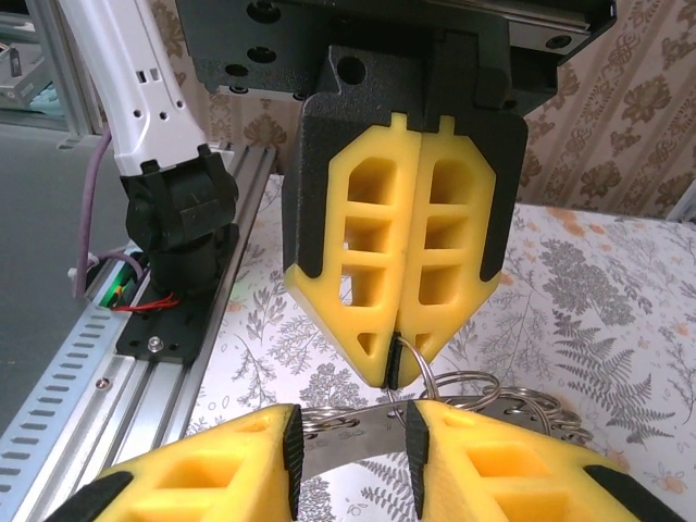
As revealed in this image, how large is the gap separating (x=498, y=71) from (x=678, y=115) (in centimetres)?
74.7

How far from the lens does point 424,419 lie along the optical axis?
7.9cm

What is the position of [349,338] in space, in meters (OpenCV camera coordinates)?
(0.000, 0.018, 0.099)

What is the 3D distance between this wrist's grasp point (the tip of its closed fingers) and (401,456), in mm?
277

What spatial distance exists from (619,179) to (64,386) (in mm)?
825

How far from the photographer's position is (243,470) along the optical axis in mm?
65

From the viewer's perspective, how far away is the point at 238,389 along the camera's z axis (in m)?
0.366

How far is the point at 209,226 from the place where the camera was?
0.367 metres

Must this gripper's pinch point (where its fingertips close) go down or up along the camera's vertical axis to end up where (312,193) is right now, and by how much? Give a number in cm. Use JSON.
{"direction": "up", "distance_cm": 5.0}

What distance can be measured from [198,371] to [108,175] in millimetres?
359

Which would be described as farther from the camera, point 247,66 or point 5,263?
point 5,263

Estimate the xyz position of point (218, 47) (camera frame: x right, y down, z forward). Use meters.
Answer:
(-0.030, -0.048, 0.094)

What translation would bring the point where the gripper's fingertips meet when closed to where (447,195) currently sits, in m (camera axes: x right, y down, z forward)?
(0.022, -0.052, 0.010)

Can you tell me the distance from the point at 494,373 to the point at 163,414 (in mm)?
299

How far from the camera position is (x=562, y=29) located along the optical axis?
0.103 m

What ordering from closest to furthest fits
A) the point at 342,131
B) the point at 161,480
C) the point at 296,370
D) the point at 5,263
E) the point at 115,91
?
the point at 161,480, the point at 342,131, the point at 115,91, the point at 296,370, the point at 5,263

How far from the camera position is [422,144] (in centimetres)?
9.1

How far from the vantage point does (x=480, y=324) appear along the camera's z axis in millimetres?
457

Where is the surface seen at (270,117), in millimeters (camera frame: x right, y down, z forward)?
(-126, -222, 659)

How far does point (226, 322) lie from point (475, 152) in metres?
0.368

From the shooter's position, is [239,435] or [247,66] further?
[247,66]

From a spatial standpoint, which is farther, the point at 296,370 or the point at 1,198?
the point at 1,198

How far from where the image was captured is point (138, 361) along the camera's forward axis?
0.374 meters

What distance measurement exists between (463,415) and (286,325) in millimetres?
356

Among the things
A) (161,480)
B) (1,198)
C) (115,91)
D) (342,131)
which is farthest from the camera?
(1,198)

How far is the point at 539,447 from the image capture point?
68mm

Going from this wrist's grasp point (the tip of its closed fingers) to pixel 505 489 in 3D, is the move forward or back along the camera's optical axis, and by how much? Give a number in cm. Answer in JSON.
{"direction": "back", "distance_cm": 3.5}
